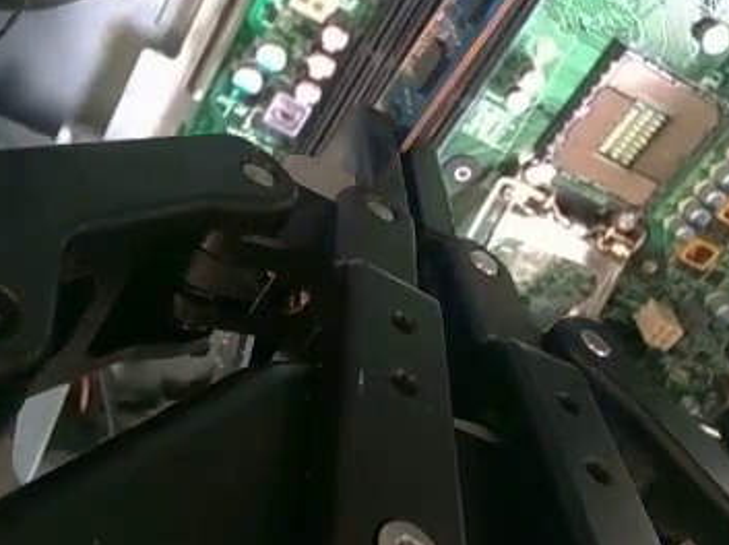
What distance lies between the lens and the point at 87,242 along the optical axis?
0.281ft

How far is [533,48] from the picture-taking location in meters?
0.23

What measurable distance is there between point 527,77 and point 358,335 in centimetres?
16.6

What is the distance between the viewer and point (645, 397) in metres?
0.11

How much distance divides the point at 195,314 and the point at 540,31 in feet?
0.50

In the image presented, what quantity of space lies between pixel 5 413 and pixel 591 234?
21.7cm

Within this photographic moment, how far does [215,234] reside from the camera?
0.343ft

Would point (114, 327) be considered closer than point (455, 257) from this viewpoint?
Yes

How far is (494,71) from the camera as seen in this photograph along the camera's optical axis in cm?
23.1

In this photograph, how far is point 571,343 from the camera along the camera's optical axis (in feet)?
0.38

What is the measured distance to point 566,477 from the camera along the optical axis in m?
0.08

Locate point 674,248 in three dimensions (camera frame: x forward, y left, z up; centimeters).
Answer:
(26.9, -10.2, 0.8)

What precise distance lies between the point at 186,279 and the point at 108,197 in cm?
2.0

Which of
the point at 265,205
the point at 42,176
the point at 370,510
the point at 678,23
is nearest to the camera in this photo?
the point at 370,510

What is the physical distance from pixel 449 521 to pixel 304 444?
1.7 centimetres

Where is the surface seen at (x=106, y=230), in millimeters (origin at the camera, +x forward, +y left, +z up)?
(87, 28, 5)

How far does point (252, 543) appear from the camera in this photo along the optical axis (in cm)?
6.9

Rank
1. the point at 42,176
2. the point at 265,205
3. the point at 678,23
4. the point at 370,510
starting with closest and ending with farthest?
the point at 370,510, the point at 42,176, the point at 265,205, the point at 678,23

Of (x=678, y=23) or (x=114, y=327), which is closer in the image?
(x=114, y=327)

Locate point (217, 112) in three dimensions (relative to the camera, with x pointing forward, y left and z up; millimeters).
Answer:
(238, 43, 48)

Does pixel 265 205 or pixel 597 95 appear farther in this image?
pixel 597 95

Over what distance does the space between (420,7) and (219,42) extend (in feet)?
0.20

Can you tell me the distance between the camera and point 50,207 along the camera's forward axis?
8.4 centimetres
